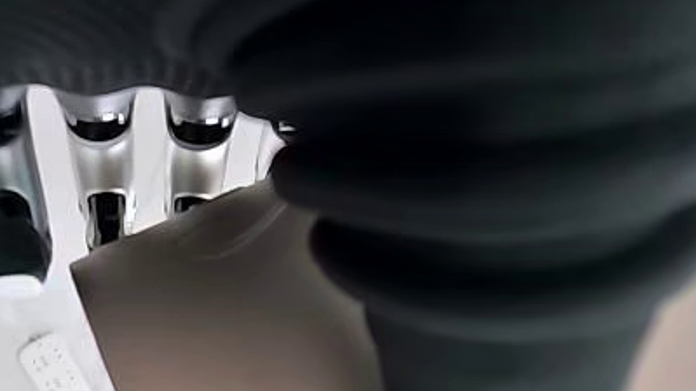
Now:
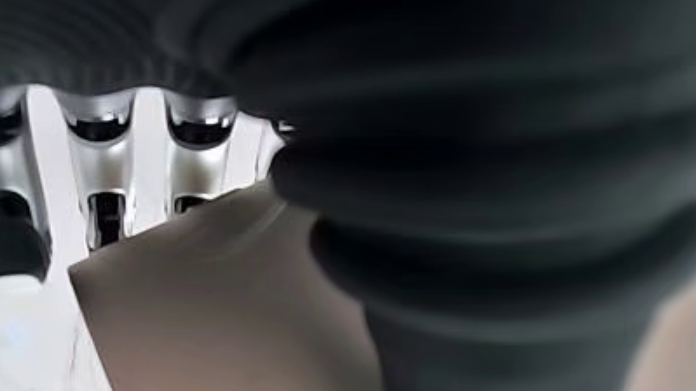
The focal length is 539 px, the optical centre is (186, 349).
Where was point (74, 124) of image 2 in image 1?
on the gripper
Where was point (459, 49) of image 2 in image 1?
on the gripper
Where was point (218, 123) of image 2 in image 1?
on the gripper
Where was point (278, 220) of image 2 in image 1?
on the gripper
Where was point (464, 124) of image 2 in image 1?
on the gripper
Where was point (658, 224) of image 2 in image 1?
on the gripper
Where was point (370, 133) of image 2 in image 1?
on the gripper
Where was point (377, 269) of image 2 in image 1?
on the gripper
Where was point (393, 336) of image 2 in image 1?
on the gripper
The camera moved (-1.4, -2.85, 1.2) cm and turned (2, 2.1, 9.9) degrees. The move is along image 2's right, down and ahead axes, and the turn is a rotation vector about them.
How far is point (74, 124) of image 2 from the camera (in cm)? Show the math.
Same point in image 1: it moves with the camera, so can't triangulate
Estimated depth ~ 13.3 cm
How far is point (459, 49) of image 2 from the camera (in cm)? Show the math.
Same point in image 1: it moves with the camera, so can't triangulate
Estimated depth ~ 4.5 cm
